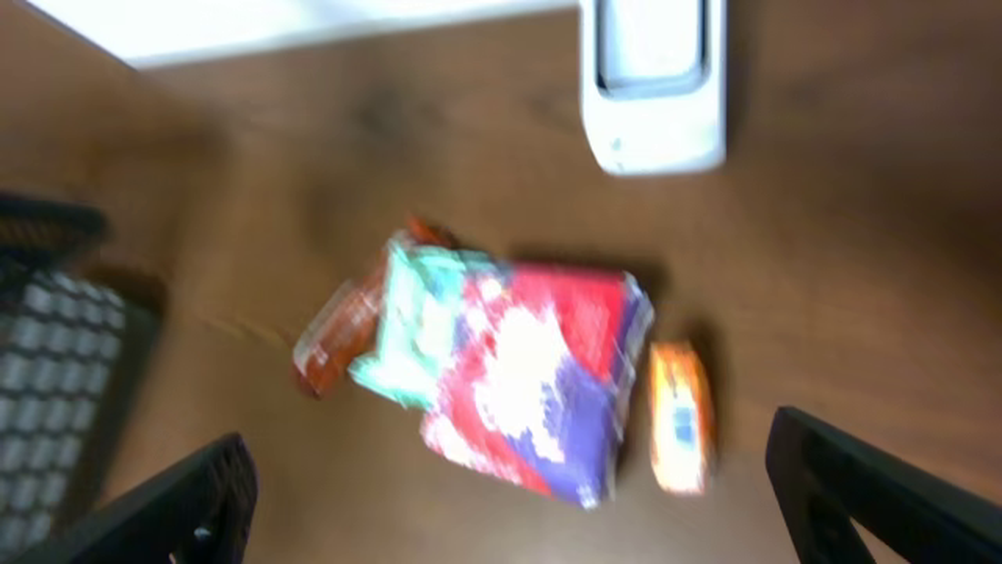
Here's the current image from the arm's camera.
Let's figure out how wide the orange packet located at (x=680, y=386) is.
A. 1.3 inches B. 0.8 inches
=> A. 1.3 inches
length the orange packet located at (x=680, y=386) please
A. 5.1 inches B. 3.2 inches
=> B. 3.2 inches
Where along the depth axis is the orange packet located at (x=680, y=386), counting from the camera?
A. 11.1 inches B. 2.5 inches C. 5.3 inches D. 1.2 inches
=> A. 11.1 inches
